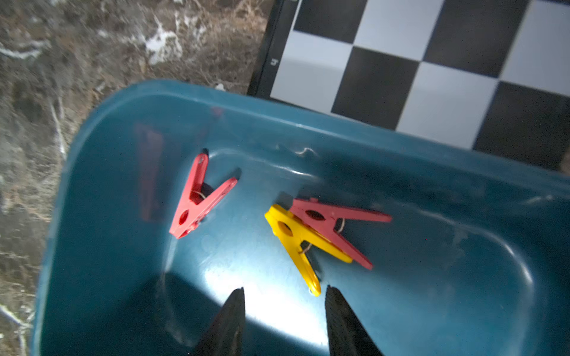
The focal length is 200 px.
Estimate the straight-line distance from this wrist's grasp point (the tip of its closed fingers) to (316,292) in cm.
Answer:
3.5

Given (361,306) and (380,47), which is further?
(361,306)

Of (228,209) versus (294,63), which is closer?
(294,63)

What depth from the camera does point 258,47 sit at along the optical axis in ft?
0.454

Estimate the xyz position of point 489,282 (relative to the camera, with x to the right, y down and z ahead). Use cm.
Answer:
(11.2, 5.0, 10.8)

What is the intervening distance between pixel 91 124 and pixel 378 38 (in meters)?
0.134

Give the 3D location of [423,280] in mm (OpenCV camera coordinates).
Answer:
(82, 52, 115)

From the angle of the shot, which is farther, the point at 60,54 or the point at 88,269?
the point at 60,54

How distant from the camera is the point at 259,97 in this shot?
0.108 metres

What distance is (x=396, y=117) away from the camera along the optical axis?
94 millimetres

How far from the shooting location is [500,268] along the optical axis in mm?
106

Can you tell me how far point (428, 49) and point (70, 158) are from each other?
0.167 meters

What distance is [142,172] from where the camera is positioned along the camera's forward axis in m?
0.120

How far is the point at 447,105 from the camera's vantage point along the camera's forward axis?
0.089 m

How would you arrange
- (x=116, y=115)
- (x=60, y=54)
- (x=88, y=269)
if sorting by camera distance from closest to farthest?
(x=116, y=115)
(x=88, y=269)
(x=60, y=54)

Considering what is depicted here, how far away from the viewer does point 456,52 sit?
0.088m

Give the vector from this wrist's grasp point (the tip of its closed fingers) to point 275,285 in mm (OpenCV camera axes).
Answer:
(-5, 14, 39)

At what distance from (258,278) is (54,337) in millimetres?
105

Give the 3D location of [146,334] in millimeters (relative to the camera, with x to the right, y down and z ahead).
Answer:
(-93, 98, 138)

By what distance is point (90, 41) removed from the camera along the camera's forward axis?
169 millimetres

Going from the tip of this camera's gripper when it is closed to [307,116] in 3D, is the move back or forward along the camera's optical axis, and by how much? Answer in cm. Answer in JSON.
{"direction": "back", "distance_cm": 3.1}

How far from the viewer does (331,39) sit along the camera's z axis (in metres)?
0.100

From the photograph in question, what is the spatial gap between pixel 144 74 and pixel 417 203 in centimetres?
21.1

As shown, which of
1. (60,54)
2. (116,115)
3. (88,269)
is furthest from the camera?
(60,54)

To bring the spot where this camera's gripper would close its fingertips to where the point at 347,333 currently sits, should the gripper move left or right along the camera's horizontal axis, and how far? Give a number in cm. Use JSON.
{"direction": "right", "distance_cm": 2.1}

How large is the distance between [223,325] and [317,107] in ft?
0.315

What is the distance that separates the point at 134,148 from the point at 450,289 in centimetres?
19.0
